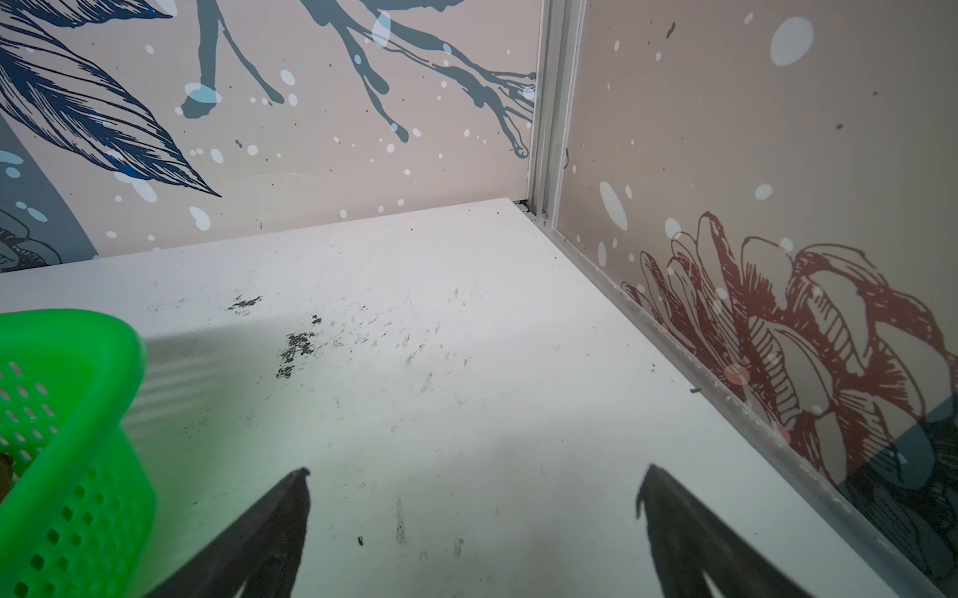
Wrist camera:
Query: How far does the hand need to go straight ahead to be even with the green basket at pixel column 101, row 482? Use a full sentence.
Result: The along-axis distance from the fingertips to the green basket works out to 1.2 inches.
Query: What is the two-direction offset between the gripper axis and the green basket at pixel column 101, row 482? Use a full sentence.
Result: Aligning the claw with the green basket at pixel column 101, row 482 in the gripper's own frame takes 6.1 inches left and 1.6 inches down.
